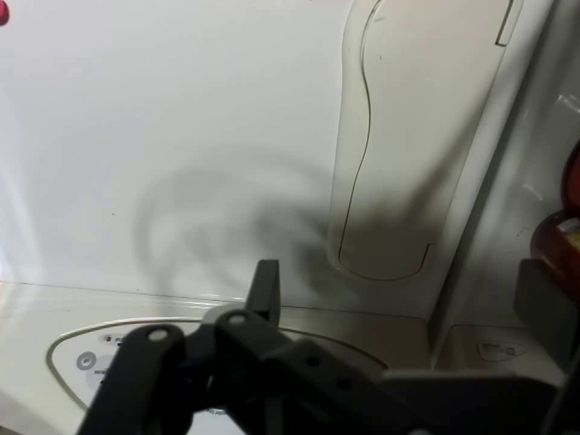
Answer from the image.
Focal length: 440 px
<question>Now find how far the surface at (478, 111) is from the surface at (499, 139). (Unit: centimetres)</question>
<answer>4.1</answer>
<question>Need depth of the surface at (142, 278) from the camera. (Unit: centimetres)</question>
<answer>49.9</answer>
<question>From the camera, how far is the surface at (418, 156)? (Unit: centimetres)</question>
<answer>40.4</answer>
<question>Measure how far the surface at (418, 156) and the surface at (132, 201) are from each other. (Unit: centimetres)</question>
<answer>28.0</answer>
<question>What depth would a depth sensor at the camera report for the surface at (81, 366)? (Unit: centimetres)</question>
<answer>46.1</answer>
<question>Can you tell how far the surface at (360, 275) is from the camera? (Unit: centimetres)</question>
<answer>48.2</answer>
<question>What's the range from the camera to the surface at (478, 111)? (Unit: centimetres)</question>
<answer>38.1</answer>
